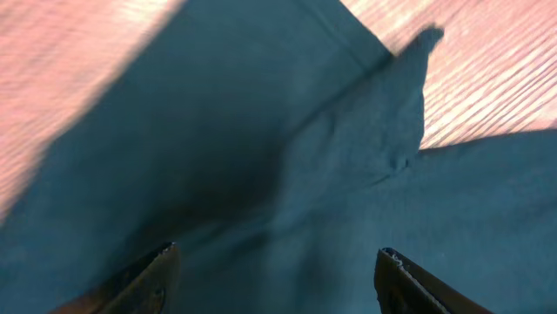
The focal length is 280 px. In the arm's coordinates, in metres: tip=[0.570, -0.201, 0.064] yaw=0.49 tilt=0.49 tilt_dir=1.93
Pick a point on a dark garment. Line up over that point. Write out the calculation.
Dark garment: at (240, 153)
Spot straight below the gripper: (269, 221)
Error right in the image ≈ -0.016 m
Error up in the image ≈ 0.037 m
Image right, in the arm's axes = (cos(yaw), sin(yaw)) = (cos(0.49), sin(0.49)) = (0.882, 0.471)
Image up, in the arm's axes = (-sin(yaw), cos(yaw)) = (-0.471, 0.882)
Move = error right · image right + error up · image up = -0.016 · (0.882, 0.471) + 0.037 · (-0.471, 0.882) = (-0.032, 0.025) m
Target = tip + move = (0.570, -0.201) + (-0.032, 0.025) = (0.538, -0.176) m
Length of the move = √((-0.032)² + 0.025²) = 0.041 m
Lined up to begin with (within 0.02 m)? 0.041 ≥ 0.02, so no
